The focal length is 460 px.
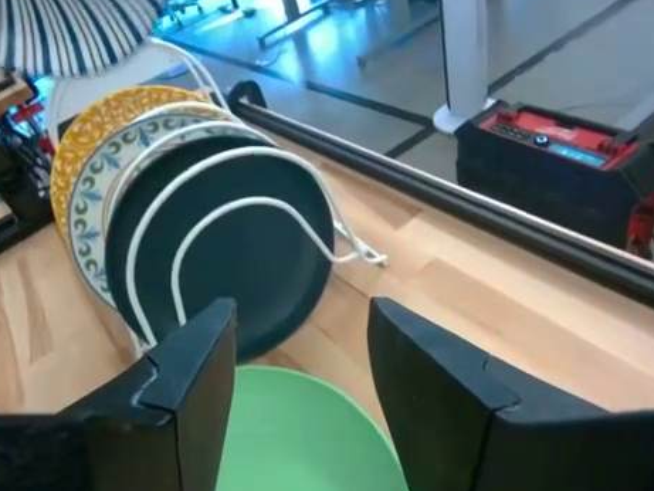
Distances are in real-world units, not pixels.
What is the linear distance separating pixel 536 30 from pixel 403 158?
1231mm

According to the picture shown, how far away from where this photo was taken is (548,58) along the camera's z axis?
2.318 metres

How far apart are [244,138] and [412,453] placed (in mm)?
305

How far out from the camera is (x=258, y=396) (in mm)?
345

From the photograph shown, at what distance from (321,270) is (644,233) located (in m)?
1.127

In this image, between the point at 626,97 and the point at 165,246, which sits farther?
the point at 626,97

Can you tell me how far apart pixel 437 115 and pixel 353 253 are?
6.183ft

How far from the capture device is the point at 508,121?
4.456 ft

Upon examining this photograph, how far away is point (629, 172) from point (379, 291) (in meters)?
0.942

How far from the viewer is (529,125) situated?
1.317 meters

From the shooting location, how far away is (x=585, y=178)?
117.3 cm

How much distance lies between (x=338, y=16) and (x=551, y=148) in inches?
114.11

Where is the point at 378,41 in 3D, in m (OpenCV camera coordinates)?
(0.318, -1.295, 2.965)

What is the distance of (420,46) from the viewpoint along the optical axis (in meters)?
2.812

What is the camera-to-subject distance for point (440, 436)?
75mm

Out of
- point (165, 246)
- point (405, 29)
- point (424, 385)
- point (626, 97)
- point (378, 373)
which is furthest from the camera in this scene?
point (405, 29)

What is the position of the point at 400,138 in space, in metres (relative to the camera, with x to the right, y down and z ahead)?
(0.329, -0.488, 2.144)

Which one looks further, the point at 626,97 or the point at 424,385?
the point at 626,97

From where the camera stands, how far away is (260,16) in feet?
13.176

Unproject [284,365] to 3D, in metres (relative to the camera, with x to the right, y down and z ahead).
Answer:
(-0.037, 0.103, 0.397)

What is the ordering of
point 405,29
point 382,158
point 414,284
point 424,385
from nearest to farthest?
point 424,385
point 414,284
point 382,158
point 405,29

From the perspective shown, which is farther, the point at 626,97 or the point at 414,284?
the point at 626,97

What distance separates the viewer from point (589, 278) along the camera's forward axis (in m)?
0.392
